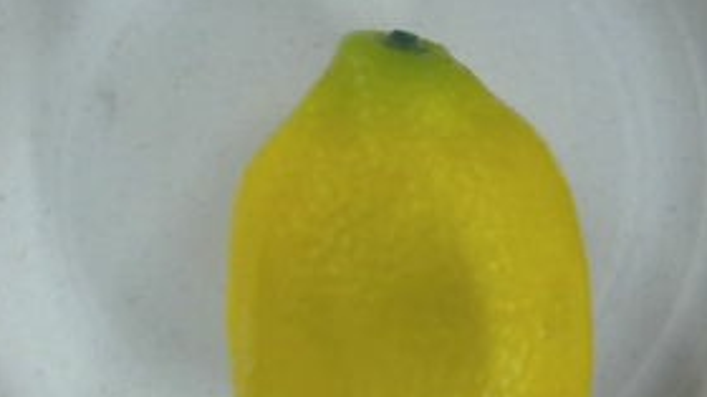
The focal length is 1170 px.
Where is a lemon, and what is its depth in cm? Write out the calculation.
Pixel: (407, 289)
Edges: (228, 302), (587, 302)
Span in the image = 587 - 228 = 359 px
Actual span: about 5.8 cm
Depth = focal length * actual span / span in the image = 1170 * 5.8 / 359 = 18.9 cm
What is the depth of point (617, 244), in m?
0.24
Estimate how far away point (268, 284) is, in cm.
18.4
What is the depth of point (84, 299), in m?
0.23
